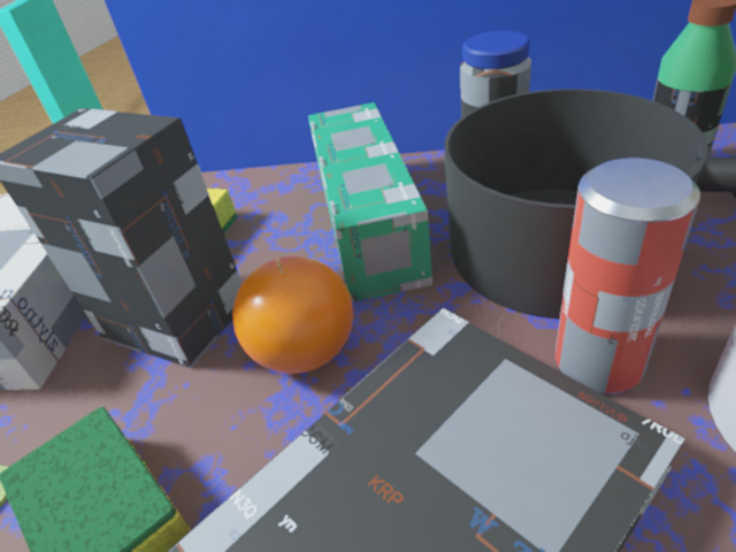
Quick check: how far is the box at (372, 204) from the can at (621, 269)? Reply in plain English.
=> Close to 18.1 cm.
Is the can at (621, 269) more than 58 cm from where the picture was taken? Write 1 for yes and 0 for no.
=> 0
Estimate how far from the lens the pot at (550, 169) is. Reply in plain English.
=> Somewhere near 48.2 cm.
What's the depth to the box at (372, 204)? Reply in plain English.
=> Roughly 39.1 cm.
